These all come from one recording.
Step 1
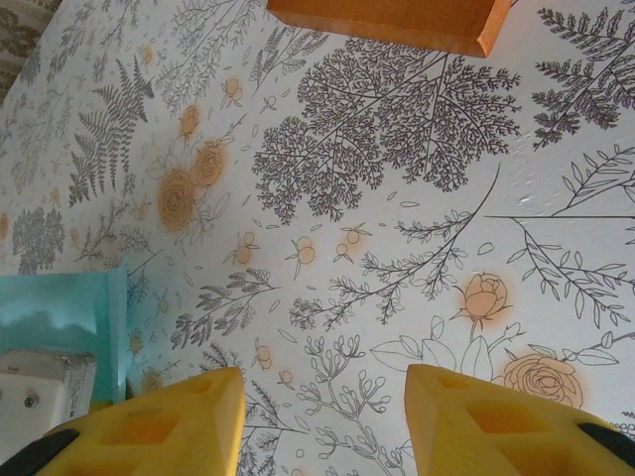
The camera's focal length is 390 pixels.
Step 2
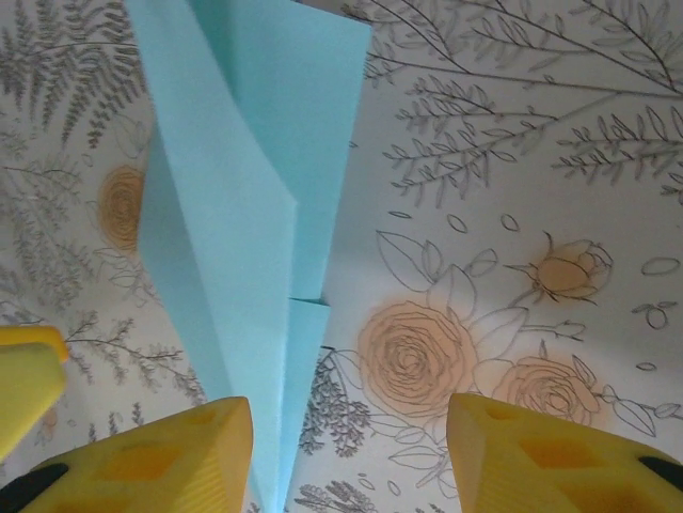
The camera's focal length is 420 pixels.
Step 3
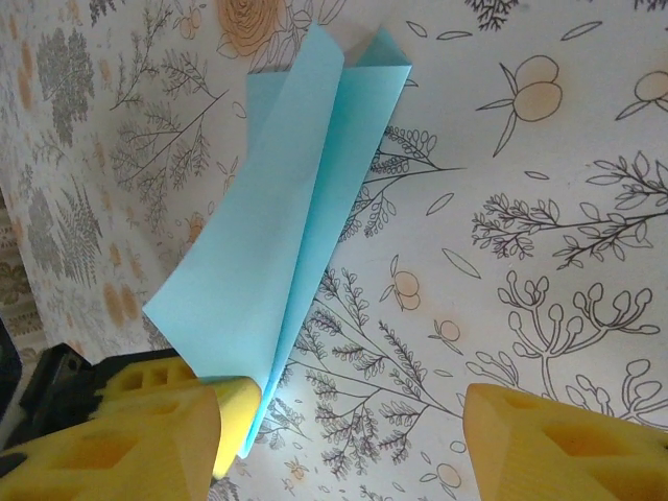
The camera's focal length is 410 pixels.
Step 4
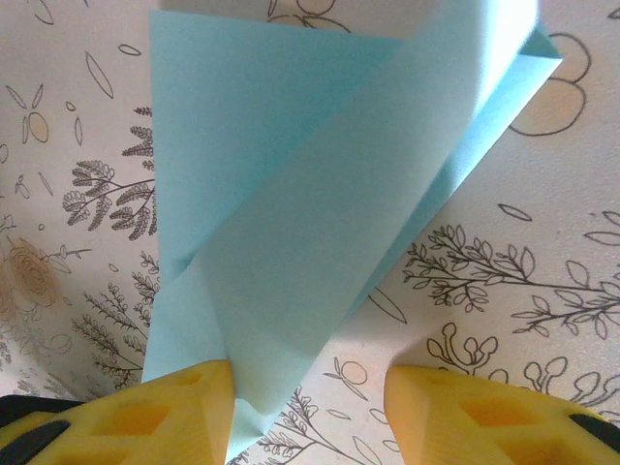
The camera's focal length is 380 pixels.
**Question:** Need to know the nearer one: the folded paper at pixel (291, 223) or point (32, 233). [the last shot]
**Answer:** folded paper at pixel (291, 223)

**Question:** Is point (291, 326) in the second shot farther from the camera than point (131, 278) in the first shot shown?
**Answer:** Nope

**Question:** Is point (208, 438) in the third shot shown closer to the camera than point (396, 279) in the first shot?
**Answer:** Yep

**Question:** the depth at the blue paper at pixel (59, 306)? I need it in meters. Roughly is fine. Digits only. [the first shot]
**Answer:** 0.29

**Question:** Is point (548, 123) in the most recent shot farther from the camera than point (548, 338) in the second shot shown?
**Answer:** Nope

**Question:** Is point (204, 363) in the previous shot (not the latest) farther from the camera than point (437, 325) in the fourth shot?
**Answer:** Yep

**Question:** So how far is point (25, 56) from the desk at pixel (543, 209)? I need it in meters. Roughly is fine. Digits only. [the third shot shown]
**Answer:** 0.46

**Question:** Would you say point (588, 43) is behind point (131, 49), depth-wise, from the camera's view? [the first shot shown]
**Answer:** Nope

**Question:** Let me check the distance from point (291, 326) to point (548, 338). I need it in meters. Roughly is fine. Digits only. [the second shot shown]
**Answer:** 0.09

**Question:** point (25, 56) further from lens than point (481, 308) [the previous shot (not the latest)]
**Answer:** Yep

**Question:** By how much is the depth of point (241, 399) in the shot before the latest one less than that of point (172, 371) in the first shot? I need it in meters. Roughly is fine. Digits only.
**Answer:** 0.11

